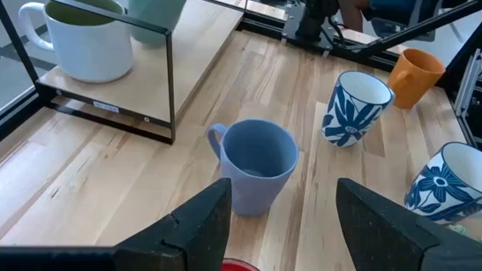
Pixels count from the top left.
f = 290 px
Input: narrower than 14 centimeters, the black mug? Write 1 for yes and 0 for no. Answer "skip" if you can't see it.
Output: skip
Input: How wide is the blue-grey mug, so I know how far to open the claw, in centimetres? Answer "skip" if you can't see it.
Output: ~9.3 centimeters.
